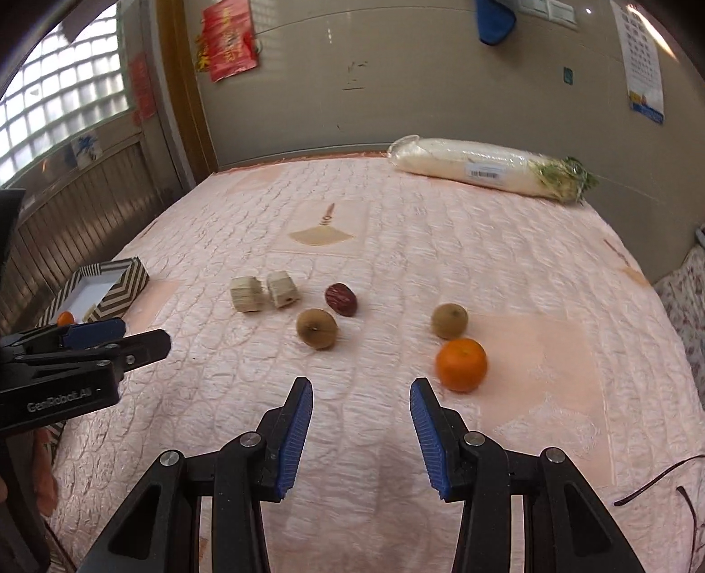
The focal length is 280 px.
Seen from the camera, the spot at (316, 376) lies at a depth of 17cm.
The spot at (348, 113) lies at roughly 62cm from the camera.
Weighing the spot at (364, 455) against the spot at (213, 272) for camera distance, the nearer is the spot at (364, 455).
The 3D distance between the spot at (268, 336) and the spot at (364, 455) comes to 11cm.
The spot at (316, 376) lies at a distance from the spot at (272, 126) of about 75cm.
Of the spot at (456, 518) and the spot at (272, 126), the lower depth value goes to the spot at (456, 518).
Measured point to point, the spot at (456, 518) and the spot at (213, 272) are 30cm apart.
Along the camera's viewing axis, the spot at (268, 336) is 20cm out.
